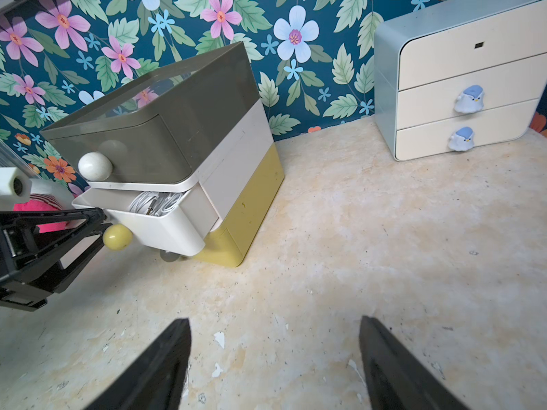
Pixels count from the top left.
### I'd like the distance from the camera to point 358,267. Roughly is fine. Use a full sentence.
Looking through the camera, point 358,267 is about 0.27 meters away.

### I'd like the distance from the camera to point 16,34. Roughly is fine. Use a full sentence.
Looking through the camera, point 16,34 is about 0.46 meters away.

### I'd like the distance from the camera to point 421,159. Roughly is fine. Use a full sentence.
Looking through the camera, point 421,159 is about 0.37 meters away.

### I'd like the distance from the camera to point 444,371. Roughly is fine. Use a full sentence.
Looking through the camera, point 444,371 is about 0.19 meters away.

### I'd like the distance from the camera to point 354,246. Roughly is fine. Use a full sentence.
Looking through the camera, point 354,246 is about 0.29 meters away.

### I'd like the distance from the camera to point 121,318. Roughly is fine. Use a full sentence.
Looking through the camera, point 121,318 is about 0.32 meters away.

